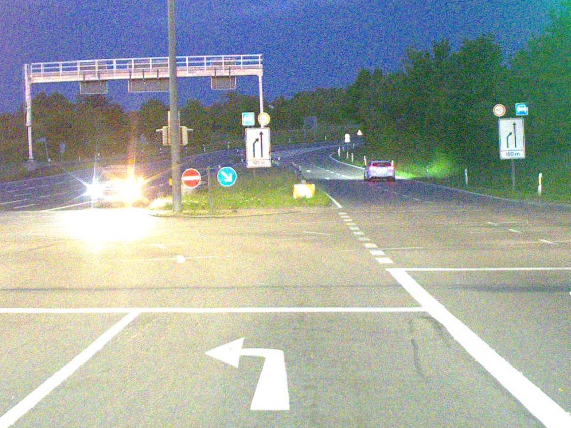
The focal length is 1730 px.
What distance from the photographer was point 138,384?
13.0m

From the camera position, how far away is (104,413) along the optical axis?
449 inches

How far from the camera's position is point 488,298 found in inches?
844

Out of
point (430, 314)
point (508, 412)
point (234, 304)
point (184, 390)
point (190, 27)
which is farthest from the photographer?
point (190, 27)

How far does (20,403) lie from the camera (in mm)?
11970

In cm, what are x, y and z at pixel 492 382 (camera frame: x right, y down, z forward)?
(155, 125, 1294)

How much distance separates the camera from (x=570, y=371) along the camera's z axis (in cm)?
1376

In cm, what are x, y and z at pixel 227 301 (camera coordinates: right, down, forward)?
(-72, 107, 2123)

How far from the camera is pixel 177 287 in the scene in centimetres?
2329

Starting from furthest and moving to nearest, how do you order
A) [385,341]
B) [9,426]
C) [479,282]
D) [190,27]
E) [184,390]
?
[190,27]
[479,282]
[385,341]
[184,390]
[9,426]

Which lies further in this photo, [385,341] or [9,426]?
[385,341]

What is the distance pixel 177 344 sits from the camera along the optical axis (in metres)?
16.0

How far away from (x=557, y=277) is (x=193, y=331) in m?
9.15

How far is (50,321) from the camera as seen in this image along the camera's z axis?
737 inches

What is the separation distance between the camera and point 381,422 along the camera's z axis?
10.8m

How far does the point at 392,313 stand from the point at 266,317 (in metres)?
1.47

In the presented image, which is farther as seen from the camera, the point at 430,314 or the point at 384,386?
the point at 430,314

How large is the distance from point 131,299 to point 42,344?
5.45 meters

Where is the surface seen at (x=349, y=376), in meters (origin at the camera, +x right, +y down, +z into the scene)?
(0.50, 1.26, 13.49)

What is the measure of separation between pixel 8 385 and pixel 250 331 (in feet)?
15.1

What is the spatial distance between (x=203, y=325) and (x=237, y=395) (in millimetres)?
5744

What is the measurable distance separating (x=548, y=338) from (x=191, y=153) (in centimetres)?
4114

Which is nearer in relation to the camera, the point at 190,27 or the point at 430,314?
the point at 430,314
